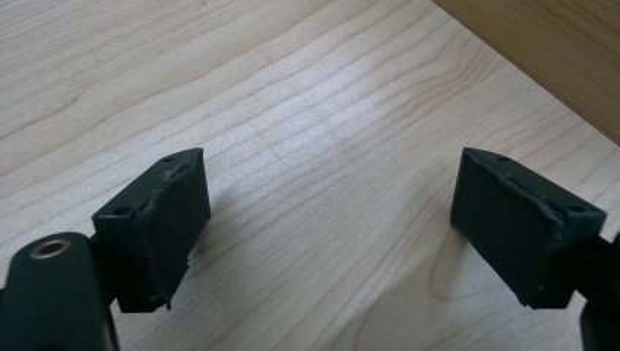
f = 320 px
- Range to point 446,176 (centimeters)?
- The camera is 10.7 centimeters from point 446,176.
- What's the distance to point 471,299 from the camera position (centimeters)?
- About 9.1 centimeters from the camera.
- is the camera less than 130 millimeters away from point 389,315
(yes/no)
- yes
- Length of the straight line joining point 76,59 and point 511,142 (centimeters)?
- That's roughly 17.0 centimeters.
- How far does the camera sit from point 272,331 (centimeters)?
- About 8.7 centimeters from the camera.
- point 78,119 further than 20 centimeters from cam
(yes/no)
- no
